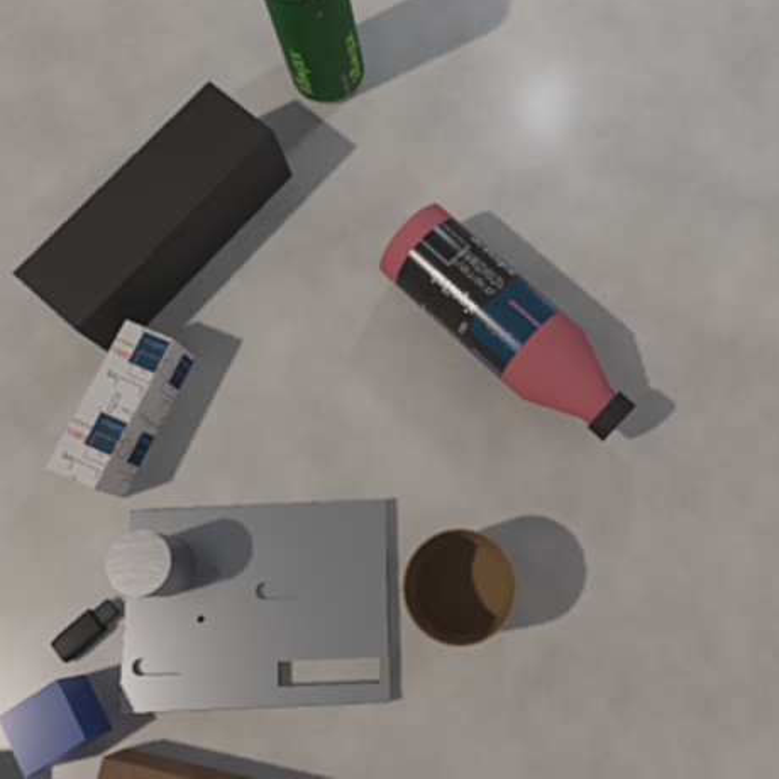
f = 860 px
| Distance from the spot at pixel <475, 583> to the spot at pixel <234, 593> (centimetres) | 14.6 |
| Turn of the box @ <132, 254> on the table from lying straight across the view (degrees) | 49 |
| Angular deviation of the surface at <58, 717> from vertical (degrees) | 90 |
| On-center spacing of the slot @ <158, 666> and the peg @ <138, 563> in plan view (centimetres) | 5.8 |
